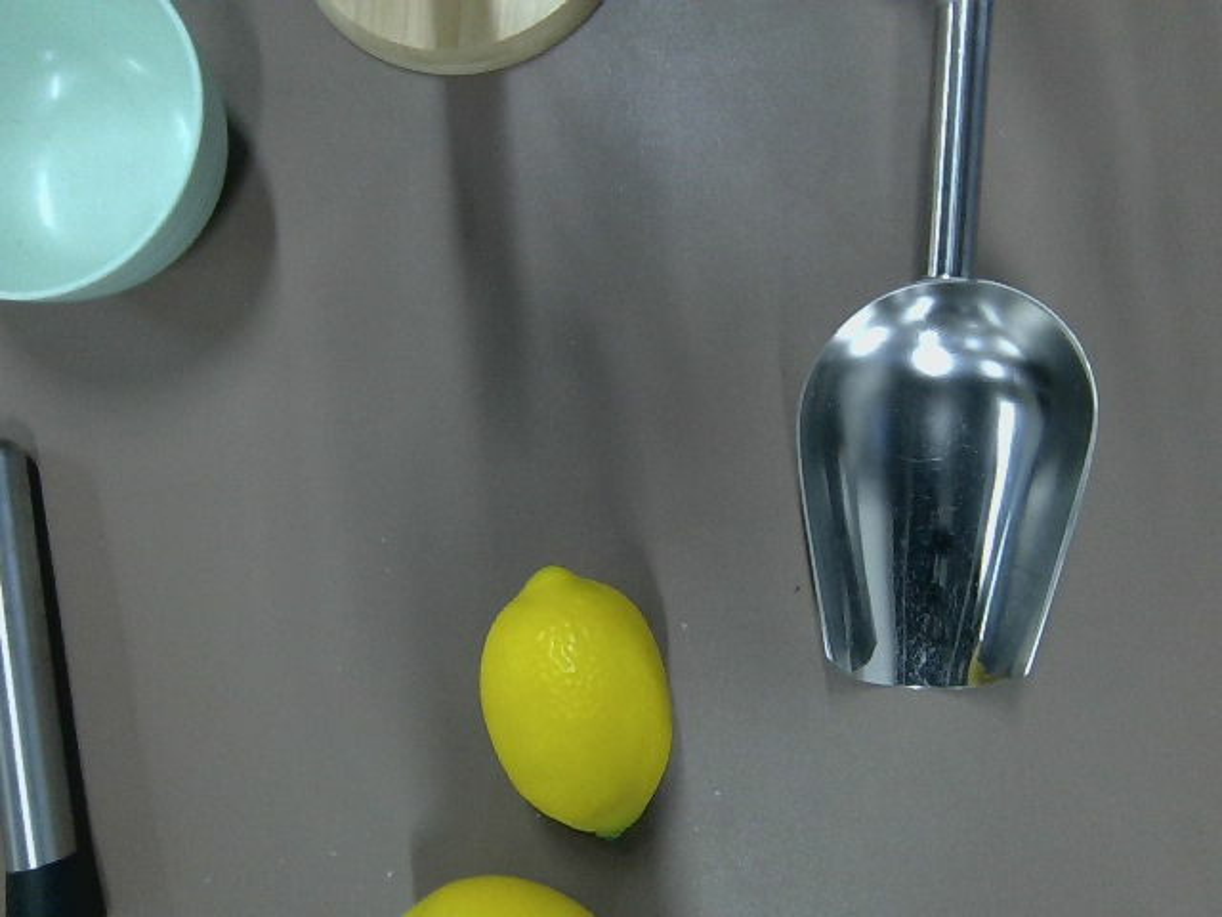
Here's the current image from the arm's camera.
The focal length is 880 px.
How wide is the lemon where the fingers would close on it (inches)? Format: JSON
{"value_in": 2.8}

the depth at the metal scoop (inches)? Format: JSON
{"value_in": 12.0}

